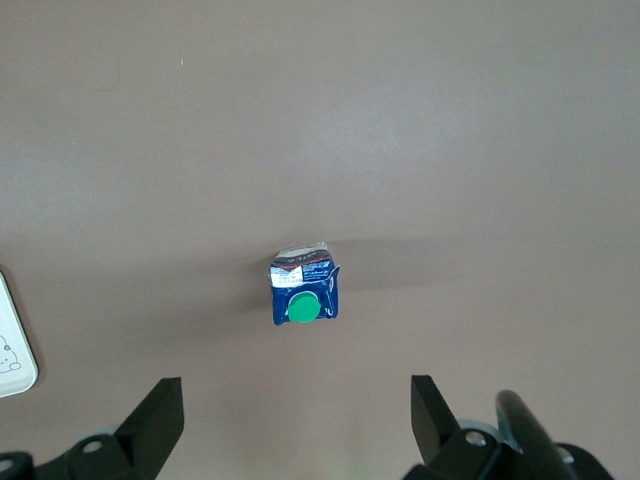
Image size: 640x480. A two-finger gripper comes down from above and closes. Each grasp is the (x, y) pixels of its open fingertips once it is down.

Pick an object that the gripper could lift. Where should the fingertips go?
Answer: [[264, 290], [345, 285]]

